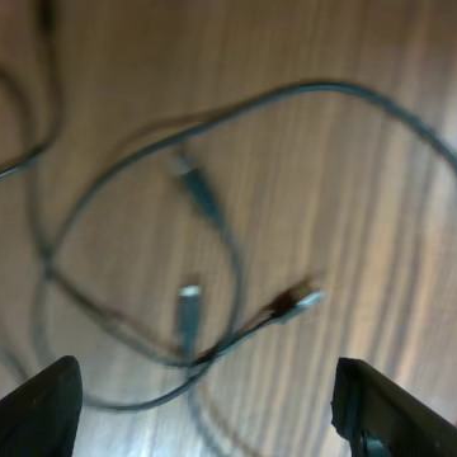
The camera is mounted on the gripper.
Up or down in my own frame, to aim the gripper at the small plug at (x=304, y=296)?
down
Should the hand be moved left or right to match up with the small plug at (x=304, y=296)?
right
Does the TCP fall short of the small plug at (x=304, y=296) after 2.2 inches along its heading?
yes
